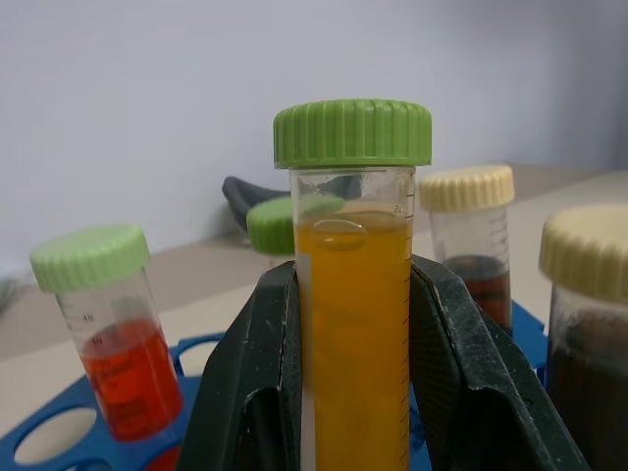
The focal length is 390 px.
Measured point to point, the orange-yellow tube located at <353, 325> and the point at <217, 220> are 463 mm apart.
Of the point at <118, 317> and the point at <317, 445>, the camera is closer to the point at <317, 445>.
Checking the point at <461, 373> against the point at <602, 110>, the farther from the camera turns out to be the point at <602, 110>.
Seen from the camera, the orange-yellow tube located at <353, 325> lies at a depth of 80 mm.
